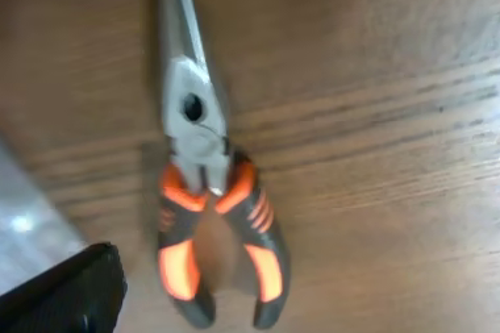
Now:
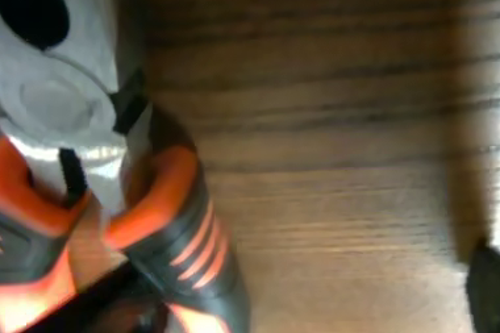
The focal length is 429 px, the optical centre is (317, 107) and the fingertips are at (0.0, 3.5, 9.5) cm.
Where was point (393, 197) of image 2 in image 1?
[361, 174]
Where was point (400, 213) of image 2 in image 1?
[366, 183]
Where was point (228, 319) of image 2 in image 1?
[276, 252]
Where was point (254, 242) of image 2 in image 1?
[288, 212]
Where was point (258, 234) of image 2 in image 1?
[290, 206]
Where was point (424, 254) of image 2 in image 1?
[384, 206]
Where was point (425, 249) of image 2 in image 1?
[384, 202]
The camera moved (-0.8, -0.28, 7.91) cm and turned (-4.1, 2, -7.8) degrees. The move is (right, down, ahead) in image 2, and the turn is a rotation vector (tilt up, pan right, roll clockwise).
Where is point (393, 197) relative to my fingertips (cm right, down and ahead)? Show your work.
Match in image 1: (361, 174)
Lens distortion: small
Corrected for the turn = (361, 174) rotated by (4.1, -2, 7.8) degrees = (338, 147)
Disparity in x = 338 − 393 = -55 px
Pixels from centre = 338 − 317 = 21 px
Depth = (focal length × move right − pixels from centre × move ahead) ÷ disparity = (429 × (-0.8) − 21 × 7.91) ÷ (-55) = (-343.2 − 166.11) ÷ (-55) = -509.31 ÷ (-55) = 9.3 cm
Right of the camera = (x − centre x) × depth ÷ focal length = (393 − 317) × 9.3 ÷ 429 = 1.6 cm
Down from the camera = (y − centre y) × depth ÷ focal length = (197 − 107) × 9.3 ÷ 429 = 2.0 cm
Offset = (right, down, depth) − fingertips = (1.6, 2.0, 9.3) − (0.0, 3.5, 9.5) = (1.6, -1.5, -0.2) cm
If I closed now, would that point be between the fingertips? maybe
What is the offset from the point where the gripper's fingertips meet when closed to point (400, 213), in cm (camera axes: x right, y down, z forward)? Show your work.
Match in image 1: (366, 183)
Lens distortion: small
Corrected for the turn = (366, 183) rotated by (4.1, -2, 7.8) degrees = (342, 156)
Disparity in x = 342 − 400 = -58 px
Pixels from centre = 342 − 317 = 25 px
Depth = (focal length × move right − pixels from centre × move ahead) ÷ disparity = (429 × (-0.8) − 25 × 7.91) ÷ (-58) = (-343.2 − 197.75) ÷ (-58) = -540.95 ÷ (-58) = 9.3 cm
Right of the camera = (x − centre x) × depth ÷ focal length = (400 − 317) × 9.3 ÷ 429 = 1.8 cm
Down from the camera = (y − centre y) × depth ÷ focal length = (213 − 107) × 9.3 ÷ 429 = 2.3 cm
Offset = (right, down, depth) − fingertips = (1.8, 2.3, 9.3) − (0.0, 3.5, 9.5) = (1.8, -1.2, -0.2) cm
If I closed now, would that point be between the fingertips? maybe
